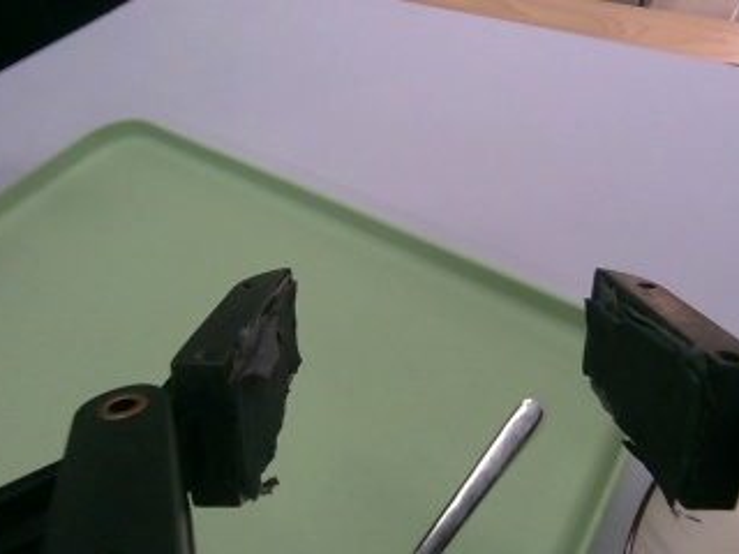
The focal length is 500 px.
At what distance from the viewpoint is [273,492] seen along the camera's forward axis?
19.7 centimetres

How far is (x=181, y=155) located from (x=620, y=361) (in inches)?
12.51

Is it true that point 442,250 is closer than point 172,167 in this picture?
Yes

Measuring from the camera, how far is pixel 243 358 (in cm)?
7.5

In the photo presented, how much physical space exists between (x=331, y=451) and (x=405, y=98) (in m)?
0.243

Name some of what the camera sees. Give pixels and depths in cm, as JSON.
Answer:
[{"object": "tray", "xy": [144, 264], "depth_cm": 28.6}]

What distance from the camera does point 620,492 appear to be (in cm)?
17.6

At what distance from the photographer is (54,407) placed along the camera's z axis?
0.239 meters

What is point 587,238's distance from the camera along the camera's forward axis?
0.247 m

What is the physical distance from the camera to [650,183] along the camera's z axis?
262 millimetres

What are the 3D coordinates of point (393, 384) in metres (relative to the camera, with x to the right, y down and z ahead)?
(0.011, 0.046, 0.215)

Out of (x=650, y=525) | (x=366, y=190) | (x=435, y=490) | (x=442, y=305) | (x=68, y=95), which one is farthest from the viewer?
(x=68, y=95)

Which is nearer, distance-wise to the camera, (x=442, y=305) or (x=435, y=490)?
(x=435, y=490)

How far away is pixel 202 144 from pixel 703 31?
383 millimetres

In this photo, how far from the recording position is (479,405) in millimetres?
202

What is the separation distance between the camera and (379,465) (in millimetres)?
196

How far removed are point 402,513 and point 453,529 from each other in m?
0.019

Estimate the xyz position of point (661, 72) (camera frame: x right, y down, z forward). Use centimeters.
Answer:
(19.1, -13.4, 31.6)
